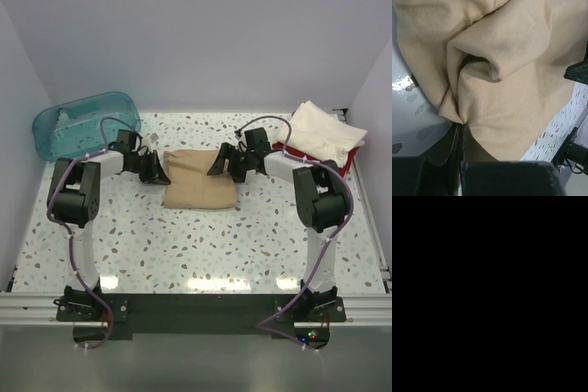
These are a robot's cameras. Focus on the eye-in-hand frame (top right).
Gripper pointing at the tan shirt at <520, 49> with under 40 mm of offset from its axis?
No

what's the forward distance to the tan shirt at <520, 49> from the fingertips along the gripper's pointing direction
1.0 in

